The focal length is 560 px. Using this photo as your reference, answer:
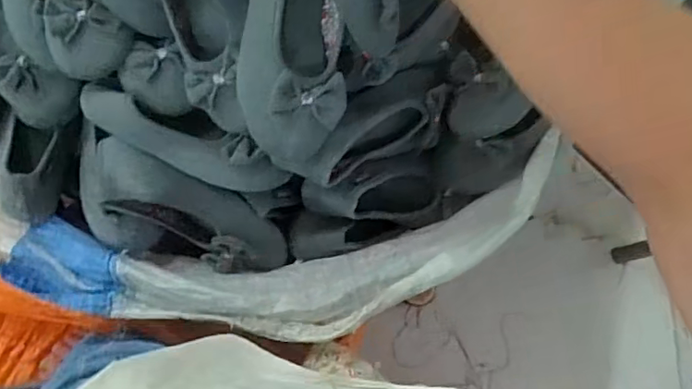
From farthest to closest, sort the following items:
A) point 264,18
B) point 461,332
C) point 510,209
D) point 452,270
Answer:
point 461,332 > point 510,209 > point 452,270 > point 264,18

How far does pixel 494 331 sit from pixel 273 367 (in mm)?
524

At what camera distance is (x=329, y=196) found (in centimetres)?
62.4

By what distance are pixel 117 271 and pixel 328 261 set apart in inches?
9.37

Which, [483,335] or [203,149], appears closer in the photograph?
[203,149]

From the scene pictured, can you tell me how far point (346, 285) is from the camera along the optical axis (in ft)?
2.014

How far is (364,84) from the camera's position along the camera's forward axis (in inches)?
24.52

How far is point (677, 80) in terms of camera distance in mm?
288

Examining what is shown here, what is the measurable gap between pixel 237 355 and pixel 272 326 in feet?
0.385

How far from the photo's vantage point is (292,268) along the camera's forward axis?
2.180 ft

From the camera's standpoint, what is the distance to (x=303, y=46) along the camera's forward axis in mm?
547

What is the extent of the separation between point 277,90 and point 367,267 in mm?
234

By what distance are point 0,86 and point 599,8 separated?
0.605m

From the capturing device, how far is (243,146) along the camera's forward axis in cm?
58.8

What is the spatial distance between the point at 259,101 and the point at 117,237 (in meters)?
0.257

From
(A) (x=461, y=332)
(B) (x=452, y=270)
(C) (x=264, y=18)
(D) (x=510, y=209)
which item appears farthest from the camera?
(A) (x=461, y=332)

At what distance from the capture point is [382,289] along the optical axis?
0.609 meters

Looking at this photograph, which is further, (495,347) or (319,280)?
(495,347)

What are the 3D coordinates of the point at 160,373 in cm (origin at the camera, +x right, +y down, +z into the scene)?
(-13.8, 13.3, 41.3)

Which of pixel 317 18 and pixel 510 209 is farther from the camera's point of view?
pixel 510 209

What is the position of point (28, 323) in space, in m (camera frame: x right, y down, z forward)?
(-0.449, 0.183, 0.763)

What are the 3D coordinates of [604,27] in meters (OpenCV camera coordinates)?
(0.130, -0.085, 0.296)

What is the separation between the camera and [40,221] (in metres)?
0.644
